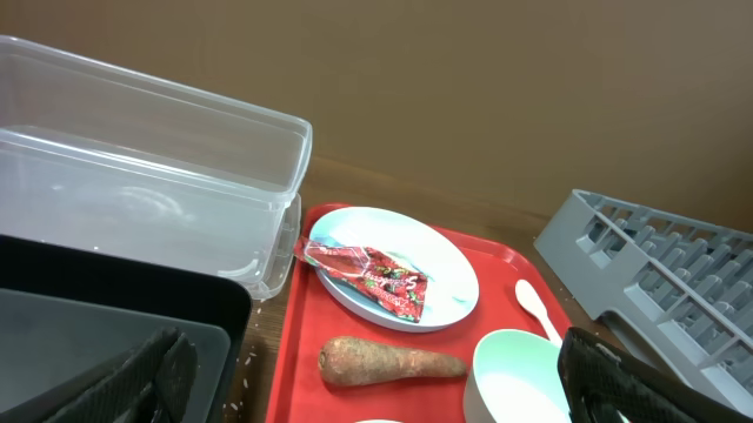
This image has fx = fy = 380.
quick check: the black tub seen at x=106, y=307 left or right of the tool tip
left
Along the gripper's pointing direction, would the black tub seen at x=106, y=307 lie beyond a 7.1 centimetres advance? True or false?
True
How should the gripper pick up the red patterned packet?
Pinch it gently by a loose end and lift it straight up, without dragging what is under it.
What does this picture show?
A red tray holding a plate with a red packet on it, a carrot-like vegetable, a white spoon and a cup or bowl sits between plastic and black containers on the left and a grey rack on the right, with dark gripper fingers at the bottom corners.
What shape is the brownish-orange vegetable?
Long and tapered
